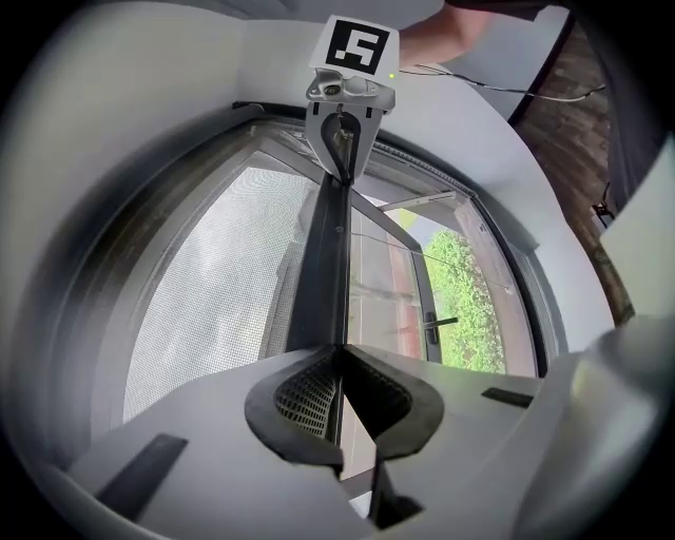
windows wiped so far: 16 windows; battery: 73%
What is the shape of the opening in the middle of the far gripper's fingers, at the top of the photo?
Like a teardrop
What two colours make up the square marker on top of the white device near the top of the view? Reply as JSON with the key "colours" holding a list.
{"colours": ["black", "white"]}
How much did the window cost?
I can't tell the window's price from the photo.
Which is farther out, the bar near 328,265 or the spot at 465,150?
The spot at 465,150
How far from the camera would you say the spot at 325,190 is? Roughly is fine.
156 millimeters
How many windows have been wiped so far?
So far, 16 windows have been wiped.
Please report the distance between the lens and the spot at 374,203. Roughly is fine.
580 millimeters
